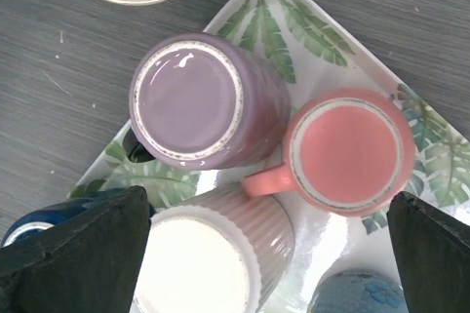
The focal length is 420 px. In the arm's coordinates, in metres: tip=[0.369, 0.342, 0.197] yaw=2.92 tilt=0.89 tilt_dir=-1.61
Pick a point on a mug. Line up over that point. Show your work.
Mug: at (345, 168)
Spot straight below the gripper: (298, 184)
Gap right in the image ≈ 0.024 m
Gap up in the image ≈ 0.009 m
Image right, in the arm's axes = (cos(yaw), sin(yaw)) = (cos(2.92), sin(2.92)) = (-0.976, 0.220)
Image up, in the arm's axes = (-sin(yaw), cos(yaw)) = (-0.220, -0.976)
Move = gap right · image right + gap up · image up = 0.024 · (-0.976, 0.220) + 0.009 · (-0.220, -0.976) = (-0.025, -0.004) m
Target = tip + move = (0.369, 0.342) + (-0.025, -0.004) = (0.344, 0.338) m
Distance to move = √((-0.025)² + (-0.004)²) = 0.025 m
Lined up to begin with (within 0.02 m)? 0.025 ≥ 0.02, so no
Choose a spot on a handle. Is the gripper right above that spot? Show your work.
Handle: at (273, 180)
Spot straight below the gripper: (298, 184)
Gap right in the image ≈ -0.016 m
Gap up in the image ≈ 0.000 m
Image right, in the arm's axes = (cos(yaw), sin(yaw)) = (cos(2.92), sin(2.92)) = (-0.976, 0.220)
Image up, in the arm's axes = (-sin(yaw), cos(yaw)) = (-0.220, -0.976)
Move = gap right · image right + gap up · image up = -0.016 · (-0.976, 0.220) + 0.000 · (-0.220, -0.976) = (0.016, -0.004) m
Target = tip + move = (0.369, 0.342) + (0.016, -0.004) = (0.385, 0.338) m
Distance to move = √(0.016² + (-0.004)²) = 0.016 m
Lined up (within 0.02 m)? 0.016 < 0.02, so yes
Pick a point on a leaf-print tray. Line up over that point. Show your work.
Leaf-print tray: at (270, 19)
Spot straight below the gripper: (298, 184)
Gap right in the image ≈ -0.038 m
Gap up in the image ≈ 0.118 m
Image right, in the arm's axes = (cos(yaw), sin(yaw)) = (cos(2.92), sin(2.92)) = (-0.976, 0.220)
Image up, in the arm's axes = (-sin(yaw), cos(yaw)) = (-0.220, -0.976)
Move = gap right · image right + gap up · image up = -0.038 · (-0.976, 0.220) + 0.118 · (-0.220, -0.976) = (0.011, -0.124) m
Target = tip + move = (0.369, 0.342) + (0.011, -0.124) = (0.380, 0.218) m
Distance to move = √(0.011² + (-0.124)²) = 0.124 m
Lined up to begin with (within 0.02 m)? 0.124 ≥ 0.02, so no
